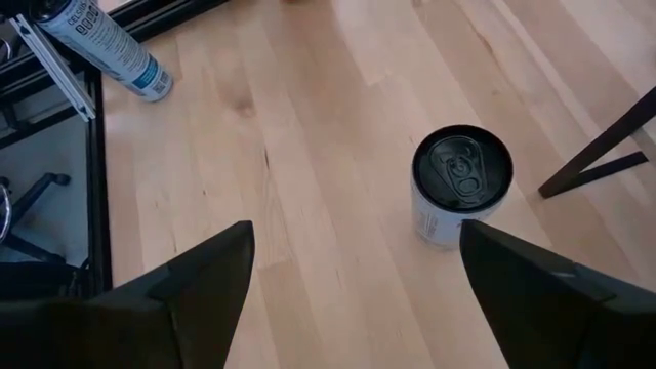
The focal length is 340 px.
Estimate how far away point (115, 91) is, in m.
0.509
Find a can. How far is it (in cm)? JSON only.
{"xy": [461, 160], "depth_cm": 19.2}
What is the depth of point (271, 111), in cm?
42.4
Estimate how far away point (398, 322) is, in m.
0.312
